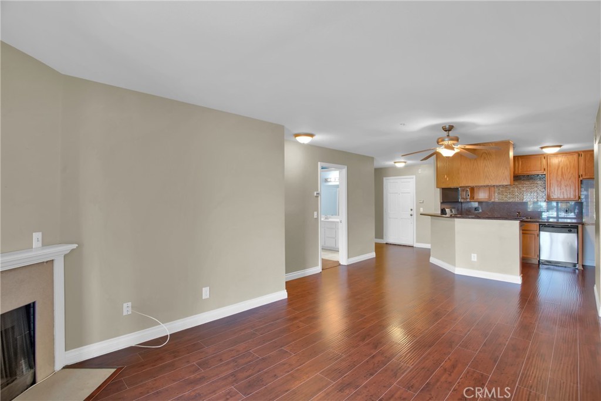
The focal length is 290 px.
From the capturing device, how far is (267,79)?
8.42 ft

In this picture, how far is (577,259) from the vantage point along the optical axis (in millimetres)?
5750

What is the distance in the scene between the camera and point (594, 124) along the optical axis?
3.89 m

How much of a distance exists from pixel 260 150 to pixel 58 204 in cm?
220

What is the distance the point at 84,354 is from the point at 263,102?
2.91 metres

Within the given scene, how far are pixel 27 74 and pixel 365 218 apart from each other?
5.87 meters

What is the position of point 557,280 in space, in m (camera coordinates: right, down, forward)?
(4.39, 1.37, 4.92)

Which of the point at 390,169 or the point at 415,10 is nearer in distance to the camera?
the point at 415,10

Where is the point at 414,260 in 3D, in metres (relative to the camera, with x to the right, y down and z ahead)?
(2.59, 1.36, 6.57)

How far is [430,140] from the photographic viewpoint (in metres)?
5.10

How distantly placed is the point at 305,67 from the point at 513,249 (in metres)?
4.68

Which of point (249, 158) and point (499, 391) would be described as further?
point (249, 158)

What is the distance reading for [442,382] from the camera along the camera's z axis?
2.21 meters

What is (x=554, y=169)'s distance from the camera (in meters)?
6.29

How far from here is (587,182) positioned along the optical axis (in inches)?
239

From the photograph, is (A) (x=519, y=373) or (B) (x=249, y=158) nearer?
(A) (x=519, y=373)

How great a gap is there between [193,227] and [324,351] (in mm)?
1871

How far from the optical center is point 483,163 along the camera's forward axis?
5.30 metres

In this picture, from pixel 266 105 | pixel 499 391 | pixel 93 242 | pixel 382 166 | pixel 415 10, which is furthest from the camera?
pixel 382 166

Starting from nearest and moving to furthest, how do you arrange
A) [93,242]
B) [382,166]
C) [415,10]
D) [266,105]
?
[415,10], [93,242], [266,105], [382,166]

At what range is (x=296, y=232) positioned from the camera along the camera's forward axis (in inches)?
205

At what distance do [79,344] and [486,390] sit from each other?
3324 mm

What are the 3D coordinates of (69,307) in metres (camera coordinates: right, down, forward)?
(-1.99, 0.92, 2.48)
